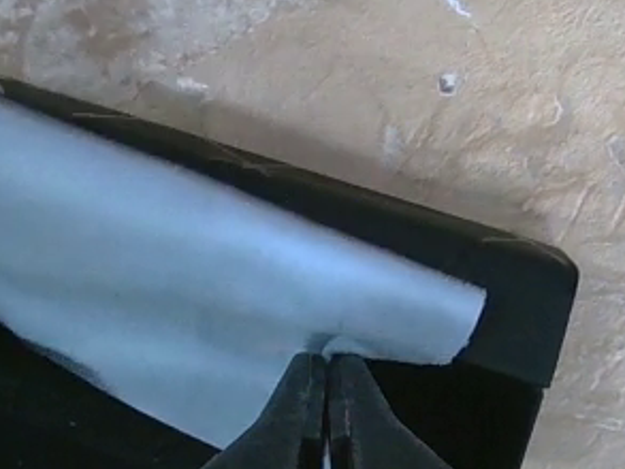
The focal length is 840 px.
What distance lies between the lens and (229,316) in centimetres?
13.5

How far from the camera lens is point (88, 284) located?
0.140 meters

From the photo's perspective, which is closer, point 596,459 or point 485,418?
point 485,418

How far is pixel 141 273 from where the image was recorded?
132mm

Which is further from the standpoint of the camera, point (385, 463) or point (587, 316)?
point (587, 316)

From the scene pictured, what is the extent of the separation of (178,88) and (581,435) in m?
0.100

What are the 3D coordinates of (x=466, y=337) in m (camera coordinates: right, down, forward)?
(0.022, 0.015, 0.121)

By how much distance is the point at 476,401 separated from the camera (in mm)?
132

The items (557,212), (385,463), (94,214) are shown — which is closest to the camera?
(385,463)

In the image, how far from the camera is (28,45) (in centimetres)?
16.1

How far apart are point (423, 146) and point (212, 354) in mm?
53

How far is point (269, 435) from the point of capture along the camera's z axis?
0.332 ft

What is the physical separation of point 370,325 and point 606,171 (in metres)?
0.055

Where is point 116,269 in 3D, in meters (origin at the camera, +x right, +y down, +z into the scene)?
(-0.031, 0.006, 0.133)

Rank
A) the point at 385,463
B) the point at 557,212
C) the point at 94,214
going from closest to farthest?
the point at 385,463
the point at 94,214
the point at 557,212

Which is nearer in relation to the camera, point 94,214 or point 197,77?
point 94,214

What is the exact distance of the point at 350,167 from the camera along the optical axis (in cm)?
15.5

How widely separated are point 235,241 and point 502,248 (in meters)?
0.040

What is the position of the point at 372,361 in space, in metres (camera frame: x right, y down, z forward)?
(0.010, 0.020, 0.134)

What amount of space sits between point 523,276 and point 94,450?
88 millimetres

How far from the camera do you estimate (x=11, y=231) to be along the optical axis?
0.133 meters

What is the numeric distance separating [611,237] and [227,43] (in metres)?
0.078

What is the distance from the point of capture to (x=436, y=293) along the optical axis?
121mm
